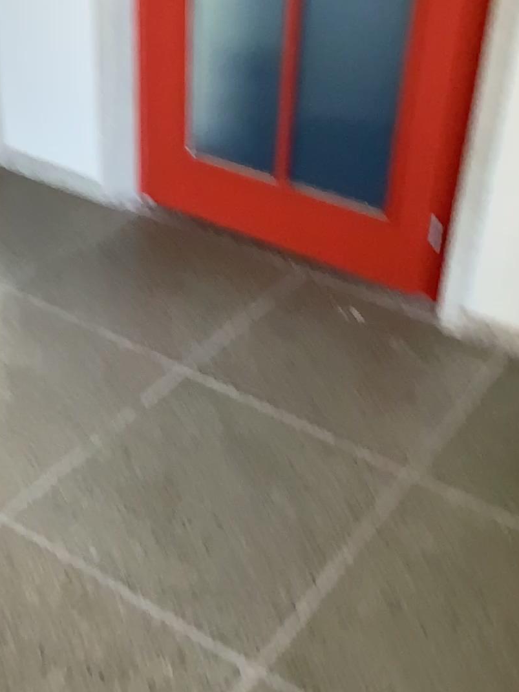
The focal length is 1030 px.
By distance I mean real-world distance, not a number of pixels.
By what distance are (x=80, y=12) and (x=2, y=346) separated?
1.17 meters

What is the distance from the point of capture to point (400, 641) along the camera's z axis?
2125mm

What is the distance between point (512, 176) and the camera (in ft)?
8.87

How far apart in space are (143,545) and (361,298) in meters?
1.18

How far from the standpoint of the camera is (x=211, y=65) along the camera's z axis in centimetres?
354

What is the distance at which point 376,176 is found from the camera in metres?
3.04

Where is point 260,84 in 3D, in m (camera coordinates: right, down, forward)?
(0.00, -0.90, 3.51)

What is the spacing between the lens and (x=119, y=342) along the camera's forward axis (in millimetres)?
2908

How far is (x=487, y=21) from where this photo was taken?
256 cm

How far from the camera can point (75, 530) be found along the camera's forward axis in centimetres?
232

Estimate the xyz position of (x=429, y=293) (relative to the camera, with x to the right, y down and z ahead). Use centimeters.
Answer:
(51, -16, 309)

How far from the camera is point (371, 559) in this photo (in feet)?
7.54

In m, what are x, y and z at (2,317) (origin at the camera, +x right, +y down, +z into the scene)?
(-0.74, -0.08, 2.98)

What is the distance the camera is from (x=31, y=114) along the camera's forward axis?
11.8ft
